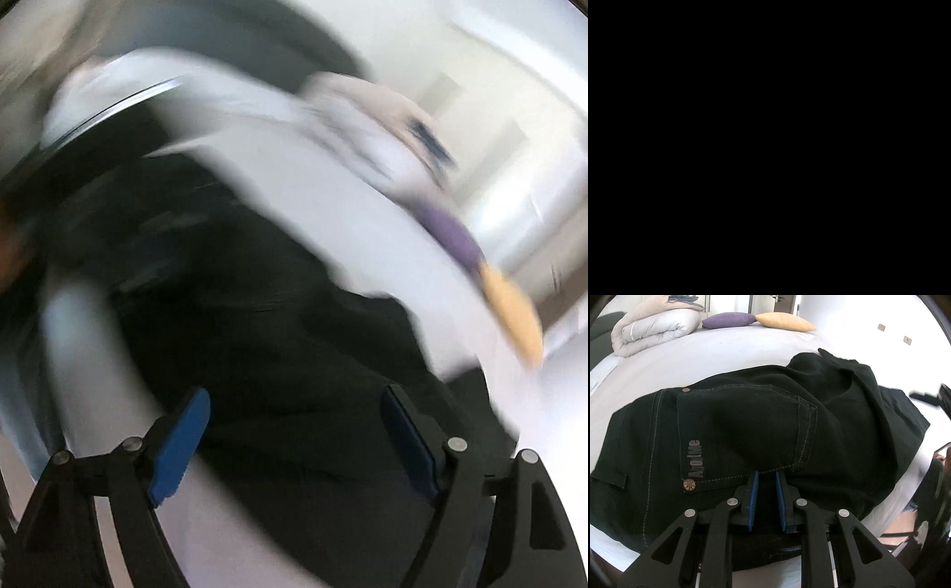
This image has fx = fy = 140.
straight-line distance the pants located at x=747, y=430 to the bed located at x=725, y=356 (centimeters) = 36
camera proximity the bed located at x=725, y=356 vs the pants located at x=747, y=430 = pants
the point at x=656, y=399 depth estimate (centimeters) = 12
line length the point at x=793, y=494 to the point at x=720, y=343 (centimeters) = 61
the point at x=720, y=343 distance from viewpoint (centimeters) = 45
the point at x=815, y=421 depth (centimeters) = 14
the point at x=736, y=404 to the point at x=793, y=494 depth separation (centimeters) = 5
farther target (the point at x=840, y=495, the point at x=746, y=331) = point at x=746, y=331
